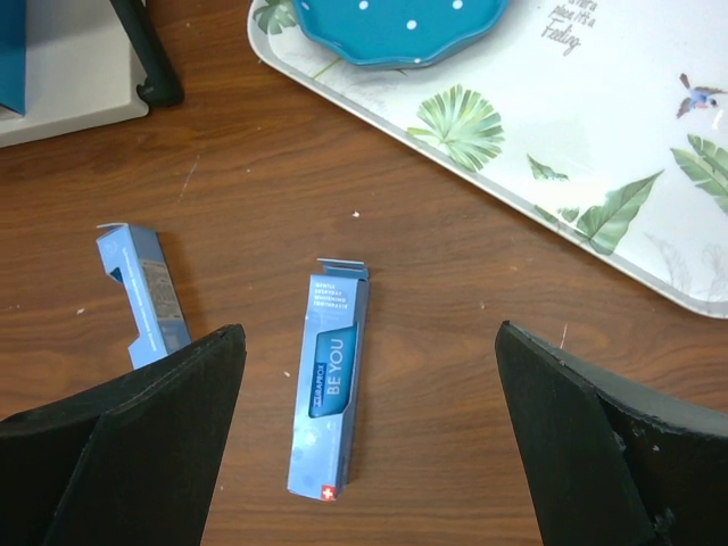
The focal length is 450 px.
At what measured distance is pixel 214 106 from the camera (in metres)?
0.394

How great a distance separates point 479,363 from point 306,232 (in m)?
0.170

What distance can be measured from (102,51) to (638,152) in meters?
0.448

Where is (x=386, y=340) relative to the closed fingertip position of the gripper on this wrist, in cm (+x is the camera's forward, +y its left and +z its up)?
(19.6, -1.2, -2.9)

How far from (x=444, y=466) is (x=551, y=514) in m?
0.240

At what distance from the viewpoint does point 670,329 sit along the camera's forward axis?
30.3 centimetres

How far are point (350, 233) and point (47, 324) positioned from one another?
1.007 ft

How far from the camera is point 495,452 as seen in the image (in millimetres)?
322

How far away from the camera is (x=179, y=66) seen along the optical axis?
406 mm

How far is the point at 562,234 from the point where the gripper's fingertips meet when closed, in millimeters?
208

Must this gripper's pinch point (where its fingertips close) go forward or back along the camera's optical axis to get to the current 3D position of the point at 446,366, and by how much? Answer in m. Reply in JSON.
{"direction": "forward", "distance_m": 0.185}

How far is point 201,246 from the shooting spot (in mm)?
387

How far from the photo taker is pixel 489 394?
326 mm

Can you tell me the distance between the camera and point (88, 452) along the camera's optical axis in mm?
69

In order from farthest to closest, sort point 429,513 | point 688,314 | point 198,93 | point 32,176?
point 32,176 > point 198,93 > point 429,513 > point 688,314

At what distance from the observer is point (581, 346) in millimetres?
314

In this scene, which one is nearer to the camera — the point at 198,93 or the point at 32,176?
the point at 198,93

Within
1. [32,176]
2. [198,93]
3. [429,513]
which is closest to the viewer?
[429,513]

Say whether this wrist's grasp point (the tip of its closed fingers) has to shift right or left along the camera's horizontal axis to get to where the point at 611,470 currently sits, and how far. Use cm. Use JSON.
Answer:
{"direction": "right", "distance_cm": 4.3}

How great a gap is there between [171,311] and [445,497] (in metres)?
0.263

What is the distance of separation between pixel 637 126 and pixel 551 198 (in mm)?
76

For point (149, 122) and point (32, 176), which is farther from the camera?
point (32, 176)

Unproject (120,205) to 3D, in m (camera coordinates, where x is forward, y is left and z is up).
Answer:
(0.409, 0.233, 0.069)

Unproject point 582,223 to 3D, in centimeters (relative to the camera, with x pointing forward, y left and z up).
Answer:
(31.4, -14.8, 4.0)

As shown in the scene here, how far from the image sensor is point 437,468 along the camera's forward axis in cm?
33.1

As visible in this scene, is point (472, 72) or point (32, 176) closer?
point (472, 72)

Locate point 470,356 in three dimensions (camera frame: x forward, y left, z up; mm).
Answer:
(331, -72, -57)
